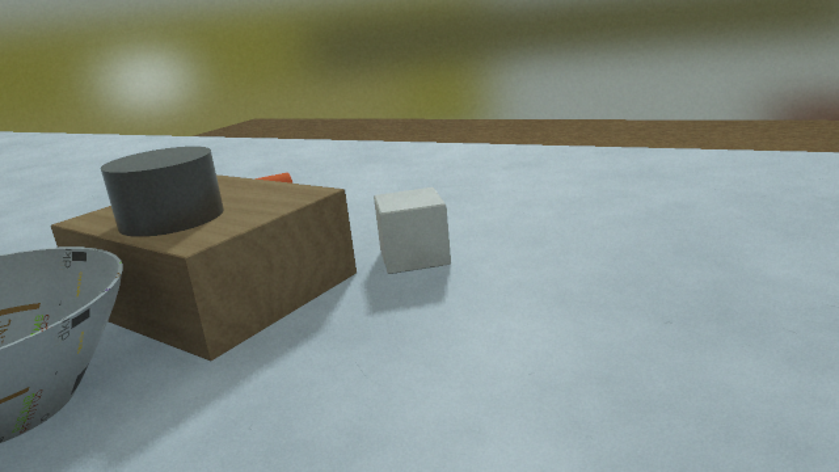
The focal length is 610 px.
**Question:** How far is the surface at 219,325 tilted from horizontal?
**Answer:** 90°.

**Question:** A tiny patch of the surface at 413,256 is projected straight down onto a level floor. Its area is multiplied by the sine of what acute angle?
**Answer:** 0°.

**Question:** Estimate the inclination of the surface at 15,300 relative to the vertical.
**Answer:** 32°.

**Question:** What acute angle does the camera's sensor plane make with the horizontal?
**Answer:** 69°.

